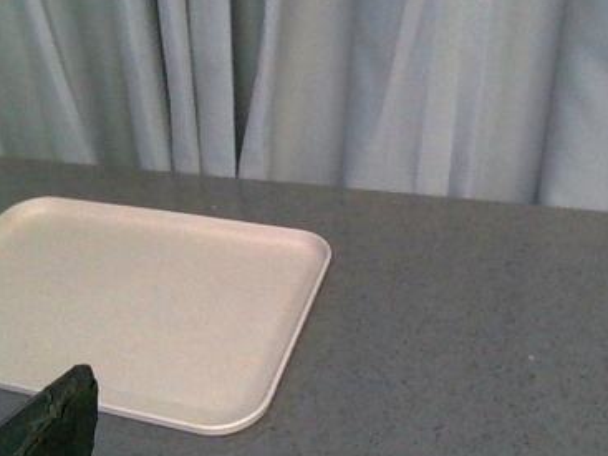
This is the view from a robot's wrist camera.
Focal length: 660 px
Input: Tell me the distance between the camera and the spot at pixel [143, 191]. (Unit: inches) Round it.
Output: 27
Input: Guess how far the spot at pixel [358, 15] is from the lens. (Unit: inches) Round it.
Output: 22
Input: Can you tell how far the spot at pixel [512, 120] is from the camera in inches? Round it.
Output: 24
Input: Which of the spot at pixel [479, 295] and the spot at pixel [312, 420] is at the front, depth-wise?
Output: spot at pixel [312, 420]
